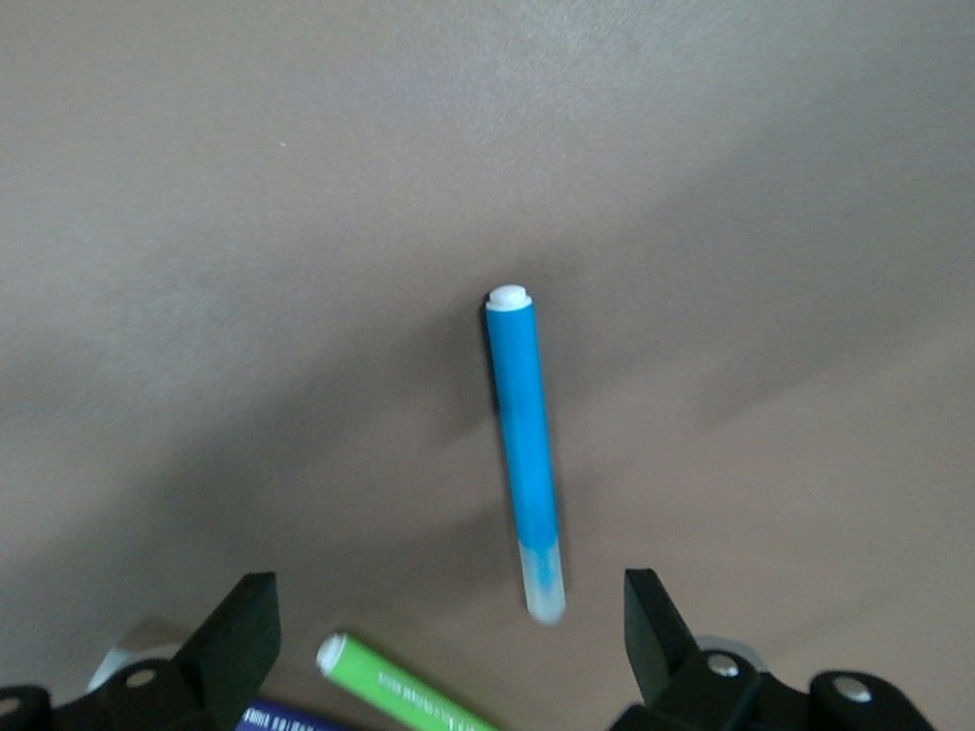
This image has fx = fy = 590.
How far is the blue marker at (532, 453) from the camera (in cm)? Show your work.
Actual size ≈ 1.5 cm
Edge pixels: (506, 457), (549, 452)
Size in pixels = √((549 − 506)² + (457 − 452)²) = 43 px
Distance from the camera = focal length × actual size ÷ size in pixels = 590 × 1.5 ÷ 43 = 20.6 cm
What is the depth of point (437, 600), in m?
0.242
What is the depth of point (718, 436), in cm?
22.2
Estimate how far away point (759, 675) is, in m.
0.103
